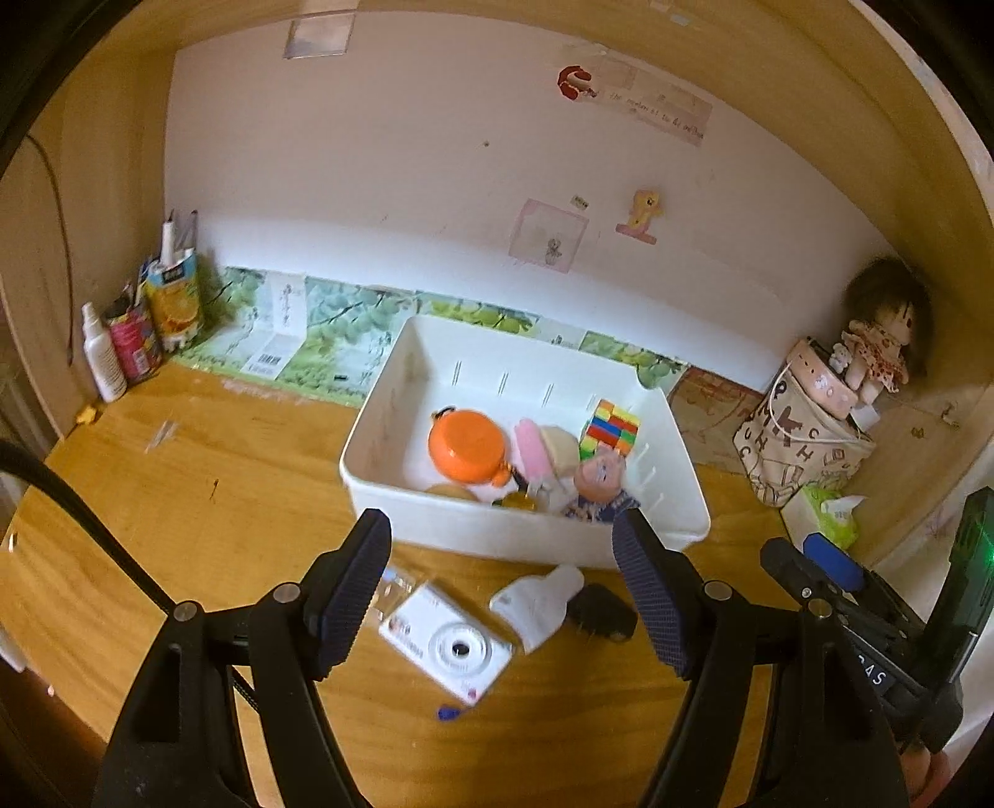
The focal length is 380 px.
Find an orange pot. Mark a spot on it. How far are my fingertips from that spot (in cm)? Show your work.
Where the fingertips would meet: pixel (497, 515), depth ≈ 13.1 cm
Orange pot: pixel (469, 444), depth ≈ 35.9 cm
Ahead = object depth − fingertip depth = 35.9 − 13.1 = 22.8 cm
Right of the fingertips ≈ -2.6 cm
Down from the fingertips ≈ -0.8 cm
Distance = √(ahead² + right² + down²) = √(22.8² + (-2.6)² + (-0.8)²) = 23.0 cm
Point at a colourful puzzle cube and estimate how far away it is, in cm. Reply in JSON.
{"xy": [609, 428], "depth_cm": 41.0}
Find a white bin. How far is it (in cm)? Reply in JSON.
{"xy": [528, 535], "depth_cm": 28.4}
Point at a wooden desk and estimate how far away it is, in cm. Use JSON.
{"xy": [187, 473], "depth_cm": 28.9}
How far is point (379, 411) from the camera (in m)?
0.350
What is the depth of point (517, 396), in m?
0.490
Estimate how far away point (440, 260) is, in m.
0.412
